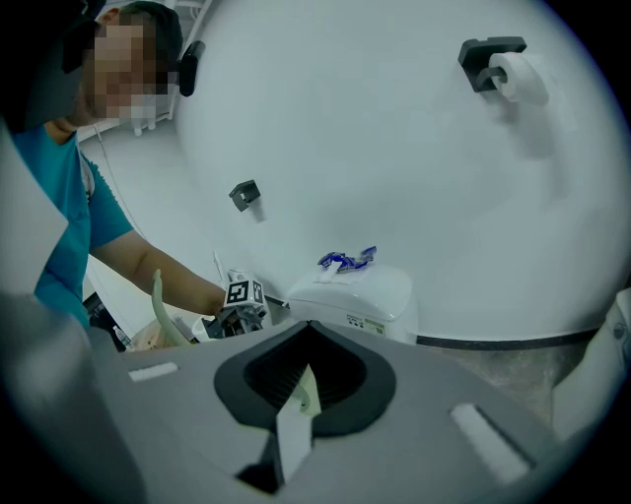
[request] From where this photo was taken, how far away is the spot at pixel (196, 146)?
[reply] 99.2 cm
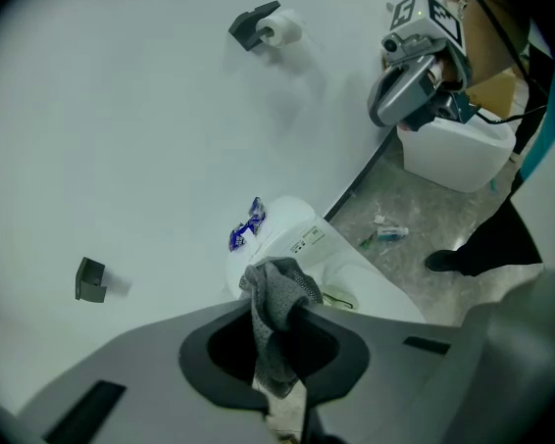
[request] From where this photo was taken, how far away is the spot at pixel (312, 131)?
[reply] 61.2 cm
